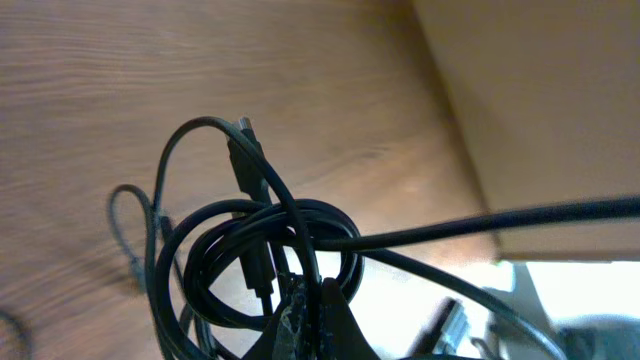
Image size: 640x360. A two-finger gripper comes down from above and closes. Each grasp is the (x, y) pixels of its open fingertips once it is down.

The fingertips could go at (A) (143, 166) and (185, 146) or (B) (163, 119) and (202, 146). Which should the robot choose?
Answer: B

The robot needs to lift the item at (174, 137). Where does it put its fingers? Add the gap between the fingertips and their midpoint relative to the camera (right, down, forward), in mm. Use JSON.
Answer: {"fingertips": [[153, 138], [181, 157]], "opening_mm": 31, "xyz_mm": [-150, -32, 319]}

